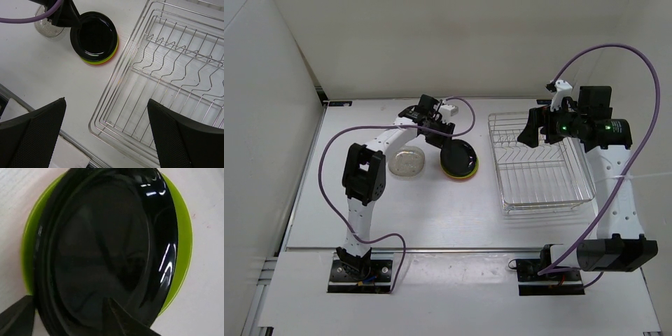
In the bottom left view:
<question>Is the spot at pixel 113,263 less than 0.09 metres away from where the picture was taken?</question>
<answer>no</answer>
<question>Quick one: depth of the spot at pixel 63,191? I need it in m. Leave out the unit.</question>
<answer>0.170</answer>
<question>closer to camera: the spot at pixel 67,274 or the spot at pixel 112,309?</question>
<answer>spot at pixel 112,309</answer>
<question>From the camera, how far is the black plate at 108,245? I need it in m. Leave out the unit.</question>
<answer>0.203</answer>
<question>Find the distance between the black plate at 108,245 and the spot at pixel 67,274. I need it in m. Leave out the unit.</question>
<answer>0.040</answer>
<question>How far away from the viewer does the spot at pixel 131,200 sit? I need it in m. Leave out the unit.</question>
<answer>0.206</answer>
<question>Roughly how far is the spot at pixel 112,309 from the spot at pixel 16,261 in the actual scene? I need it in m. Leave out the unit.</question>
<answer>0.118</answer>
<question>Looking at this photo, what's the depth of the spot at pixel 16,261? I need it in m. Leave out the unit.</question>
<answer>0.203</answer>
